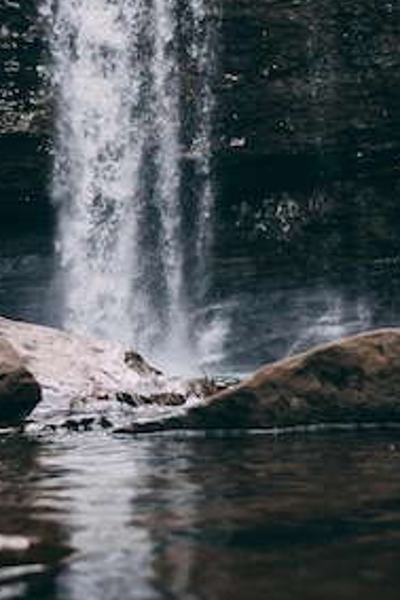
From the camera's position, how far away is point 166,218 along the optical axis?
17.2 metres

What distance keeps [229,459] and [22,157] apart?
12184mm

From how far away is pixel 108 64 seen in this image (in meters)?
16.7

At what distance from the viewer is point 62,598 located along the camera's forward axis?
2.63 meters

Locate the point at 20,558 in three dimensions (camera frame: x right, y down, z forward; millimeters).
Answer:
(-589, 835, 3031)

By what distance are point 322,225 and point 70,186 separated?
16.0ft

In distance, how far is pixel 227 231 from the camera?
17653mm

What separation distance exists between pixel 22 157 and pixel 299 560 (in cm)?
1449

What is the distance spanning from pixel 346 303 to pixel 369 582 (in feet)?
49.1

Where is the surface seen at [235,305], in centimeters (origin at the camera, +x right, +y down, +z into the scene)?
(68, 7, 1767)

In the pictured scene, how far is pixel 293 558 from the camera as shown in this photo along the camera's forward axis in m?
3.03

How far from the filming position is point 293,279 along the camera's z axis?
17665 mm

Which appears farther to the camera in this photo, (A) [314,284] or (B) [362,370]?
(A) [314,284]

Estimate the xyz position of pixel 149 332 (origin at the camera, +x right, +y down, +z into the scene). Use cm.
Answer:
(-96, 59, 1703)

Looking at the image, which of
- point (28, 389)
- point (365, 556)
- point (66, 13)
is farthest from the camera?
point (66, 13)

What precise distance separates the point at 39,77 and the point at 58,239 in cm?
321

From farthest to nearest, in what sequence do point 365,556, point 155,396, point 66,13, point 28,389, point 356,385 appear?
1. point 66,13
2. point 155,396
3. point 28,389
4. point 356,385
5. point 365,556

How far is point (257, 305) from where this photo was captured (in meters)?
17.7

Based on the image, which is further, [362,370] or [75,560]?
[362,370]

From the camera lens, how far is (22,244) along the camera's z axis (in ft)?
58.7

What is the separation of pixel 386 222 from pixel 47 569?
1491 cm

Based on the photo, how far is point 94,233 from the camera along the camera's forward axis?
17.1m

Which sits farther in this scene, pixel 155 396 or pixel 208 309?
pixel 208 309
